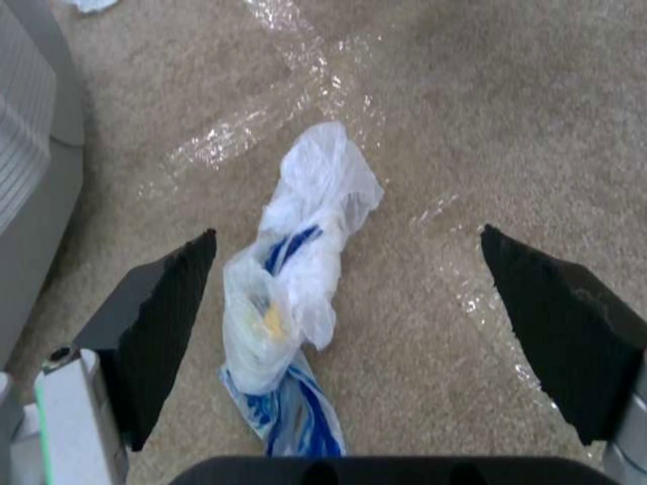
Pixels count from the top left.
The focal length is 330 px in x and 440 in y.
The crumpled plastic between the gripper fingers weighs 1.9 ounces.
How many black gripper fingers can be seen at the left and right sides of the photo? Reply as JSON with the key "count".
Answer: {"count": 2}
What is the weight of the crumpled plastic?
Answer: 1.9 ounces
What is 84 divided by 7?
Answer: 12
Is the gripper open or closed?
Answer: It is open.
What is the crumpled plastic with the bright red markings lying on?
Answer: The markings on the crumpled plastic are blue, not red, and it is lying on a beige carpet-like floor.
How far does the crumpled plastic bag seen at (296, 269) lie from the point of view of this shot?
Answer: about 18.3 centimetres
